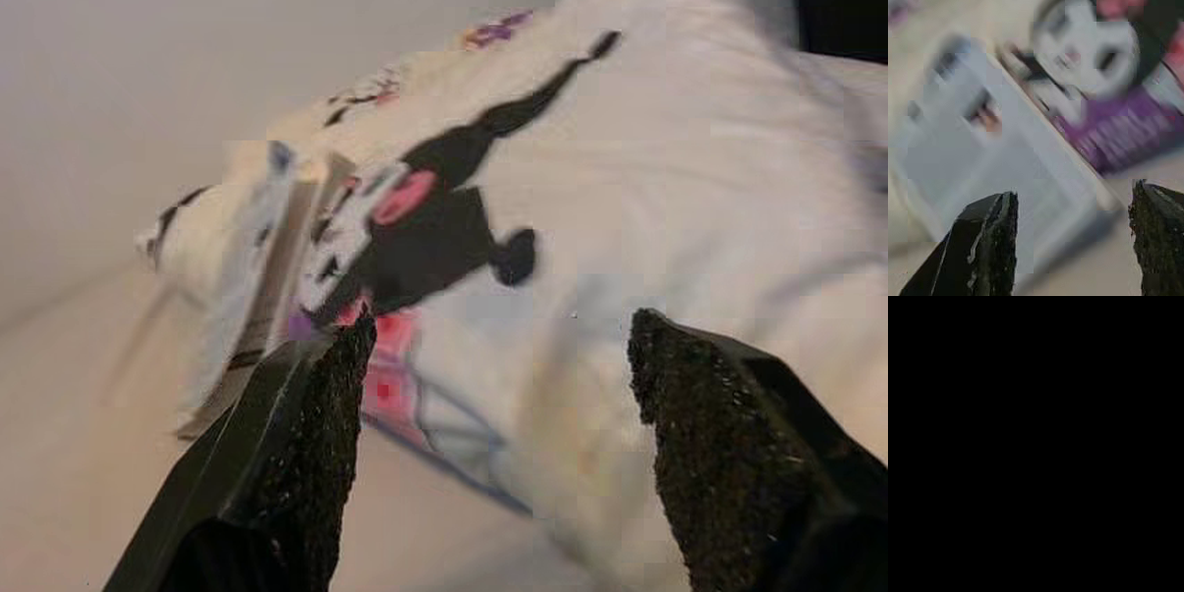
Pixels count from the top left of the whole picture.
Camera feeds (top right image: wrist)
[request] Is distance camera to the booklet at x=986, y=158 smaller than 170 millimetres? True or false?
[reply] false
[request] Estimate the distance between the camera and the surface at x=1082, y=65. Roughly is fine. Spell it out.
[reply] three hundred four millimetres
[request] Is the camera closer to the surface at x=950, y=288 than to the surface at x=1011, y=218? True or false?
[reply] true
